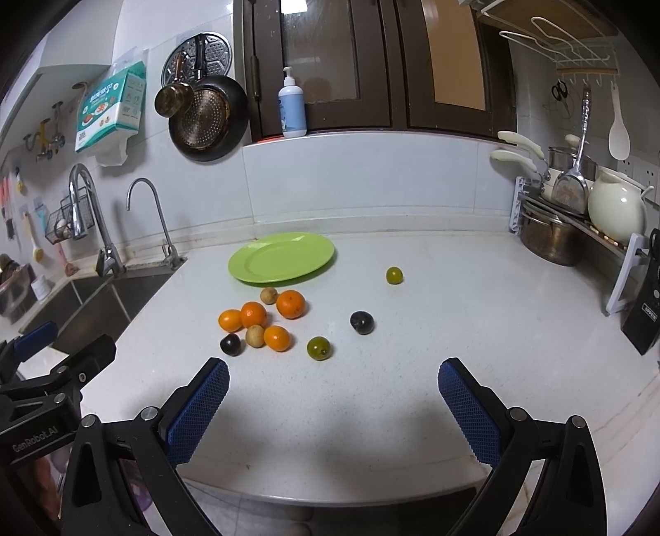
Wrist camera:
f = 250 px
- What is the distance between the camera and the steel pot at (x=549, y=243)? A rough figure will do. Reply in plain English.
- 0.43 meters from the camera.
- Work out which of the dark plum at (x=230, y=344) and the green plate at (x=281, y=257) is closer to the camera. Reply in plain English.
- Looks like the dark plum.
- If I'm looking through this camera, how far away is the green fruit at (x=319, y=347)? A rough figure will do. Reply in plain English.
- 0.28 meters.
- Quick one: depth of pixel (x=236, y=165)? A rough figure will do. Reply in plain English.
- Close to 0.54 meters.
